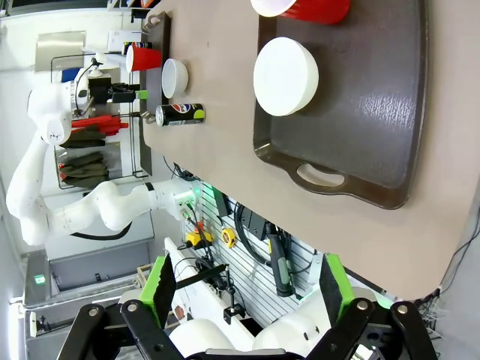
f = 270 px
**In a list sorted by increasing x-coordinate, would an object exactly at the image centre come before or after the red cup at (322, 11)?**
before

**Compared with panning right, does panning the camera left carry less or more chance of the red cup blocking the middle of the view?**
less

